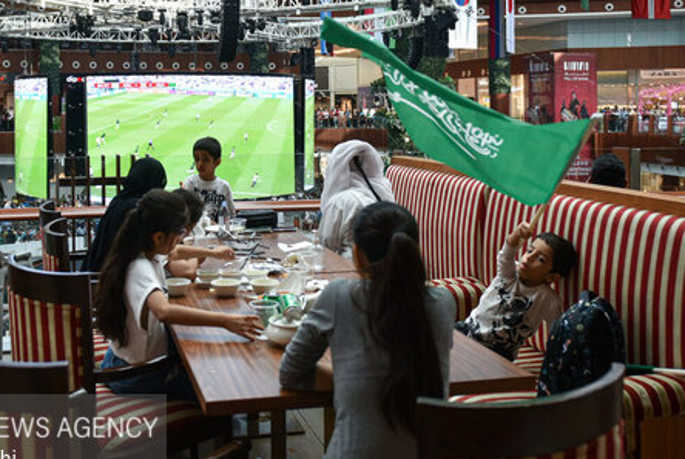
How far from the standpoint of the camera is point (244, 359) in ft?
7.88

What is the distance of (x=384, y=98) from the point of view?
57.3ft

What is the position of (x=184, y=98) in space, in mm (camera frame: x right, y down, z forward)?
(-1967, -1629, 10262)

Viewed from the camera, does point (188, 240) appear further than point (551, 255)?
Yes

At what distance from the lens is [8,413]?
1460 mm

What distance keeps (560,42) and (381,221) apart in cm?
2458

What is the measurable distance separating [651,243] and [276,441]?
1512 mm

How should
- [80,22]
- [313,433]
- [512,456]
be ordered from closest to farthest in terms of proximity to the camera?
[512,456]
[313,433]
[80,22]

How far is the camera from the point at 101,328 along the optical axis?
8.88 feet

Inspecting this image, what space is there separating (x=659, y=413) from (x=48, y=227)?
8.76 ft

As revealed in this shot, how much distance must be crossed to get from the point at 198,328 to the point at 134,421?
14.4 inches

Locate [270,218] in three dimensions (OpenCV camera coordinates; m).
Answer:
(-0.50, -0.08, 5.78)

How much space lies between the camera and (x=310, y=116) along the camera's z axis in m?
10.7

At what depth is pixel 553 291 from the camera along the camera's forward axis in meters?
3.31

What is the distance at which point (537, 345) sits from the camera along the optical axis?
3800mm

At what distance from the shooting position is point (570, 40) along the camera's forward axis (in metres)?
24.9

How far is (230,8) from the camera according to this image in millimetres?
11606

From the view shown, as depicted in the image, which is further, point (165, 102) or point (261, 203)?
point (165, 102)

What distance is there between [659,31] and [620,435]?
2574 cm

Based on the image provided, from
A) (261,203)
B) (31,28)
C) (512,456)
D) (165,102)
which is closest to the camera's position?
(512,456)

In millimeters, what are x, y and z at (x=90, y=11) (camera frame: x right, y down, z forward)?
(-5520, -4759, 18010)

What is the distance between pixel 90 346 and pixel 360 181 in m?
2.37

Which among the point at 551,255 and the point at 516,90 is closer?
the point at 551,255
